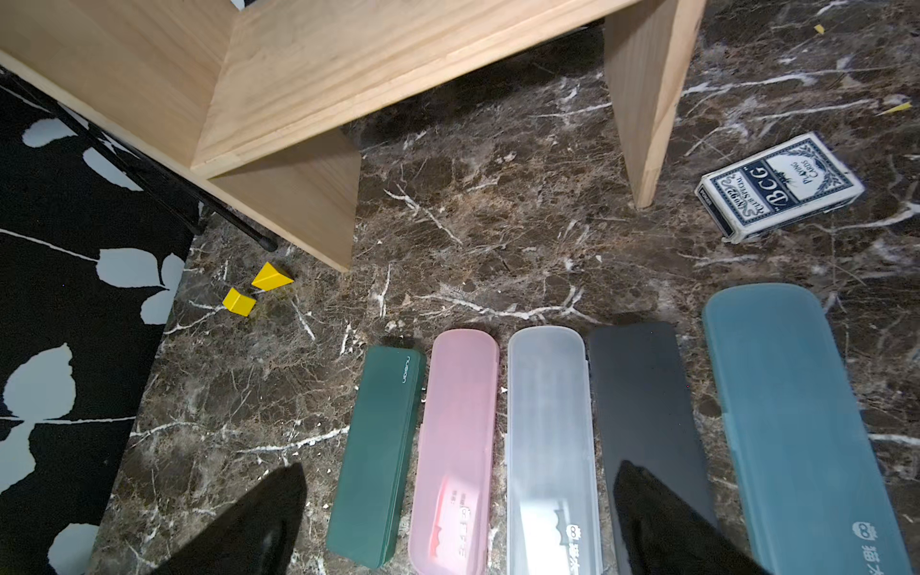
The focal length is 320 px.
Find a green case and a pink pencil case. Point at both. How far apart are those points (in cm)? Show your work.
Green case: at (375, 464), depth ≈ 34.0 cm
Pink pencil case: at (448, 530), depth ≈ 29.9 cm
Difference in the image plane ≈ 8.7 cm
Depth difference = 34.0 − 29.9 = 4.1 cm
Distance = √(difference in the image plane² + depth difference²) = √(8.7² + 4.1²) = 9.6 cm
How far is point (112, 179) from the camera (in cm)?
58.0
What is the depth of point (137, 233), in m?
0.61
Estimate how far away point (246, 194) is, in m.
0.33
